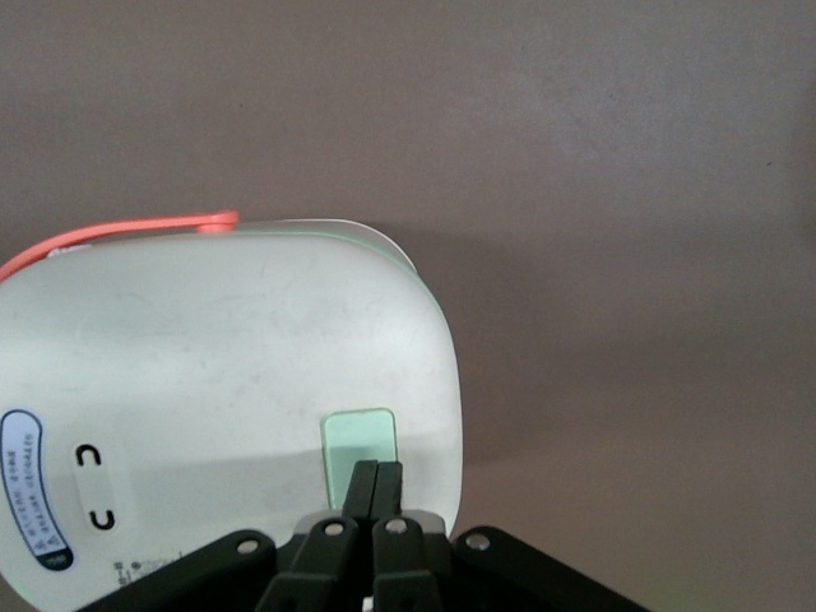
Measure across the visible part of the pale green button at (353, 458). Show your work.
Physical size ~ 2.6 cm
Edge pixels: (324, 461), (397, 454)
Apparent size = sqrt((397 - 324)**2 + (461 - 454)**2) = 73 px
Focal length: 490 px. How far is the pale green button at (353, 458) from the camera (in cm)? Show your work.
Depth = focal length * physical size / apparent size = 490 * 2.6 / 73 = 17.5 cm
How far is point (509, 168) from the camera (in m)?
0.331
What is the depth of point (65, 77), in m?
0.303
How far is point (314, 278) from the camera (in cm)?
16.5
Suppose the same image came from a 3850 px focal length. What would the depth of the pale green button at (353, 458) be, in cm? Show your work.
Depth = focal length * physical size / apparent size = 3850 * 2.6 / 73 = 137.1 cm
